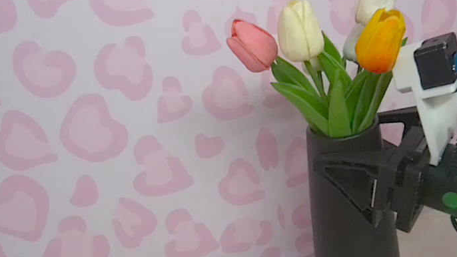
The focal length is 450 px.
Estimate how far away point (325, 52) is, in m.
0.40
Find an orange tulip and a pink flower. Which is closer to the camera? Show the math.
Orange tulip: pixel (385, 30), depth ≈ 31.1 cm
Pink flower: pixel (252, 44), depth ≈ 38.4 cm
Comparison: 31.1 < 38.4
Closer: orange tulip
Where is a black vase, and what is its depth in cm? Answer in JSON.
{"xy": [358, 252], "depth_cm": 46.7}
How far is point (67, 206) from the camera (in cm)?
52.6
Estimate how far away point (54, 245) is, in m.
0.54
